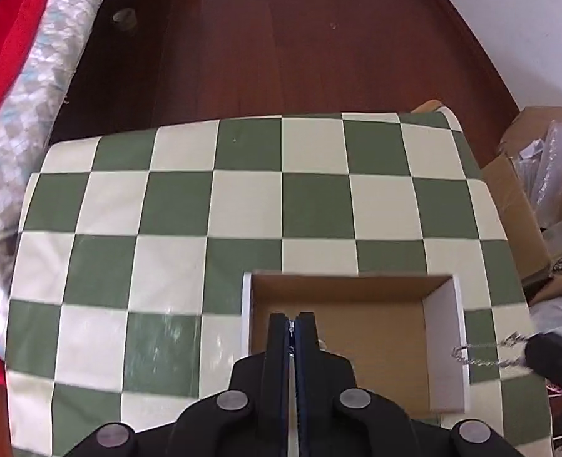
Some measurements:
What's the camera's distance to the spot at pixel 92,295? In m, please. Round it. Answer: About 0.34 meters
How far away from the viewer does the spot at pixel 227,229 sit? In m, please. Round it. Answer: About 0.38 meters
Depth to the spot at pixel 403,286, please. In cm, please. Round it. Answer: About 32 centimeters
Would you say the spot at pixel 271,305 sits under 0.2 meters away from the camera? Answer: Nope
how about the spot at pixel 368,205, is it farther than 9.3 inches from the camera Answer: Yep
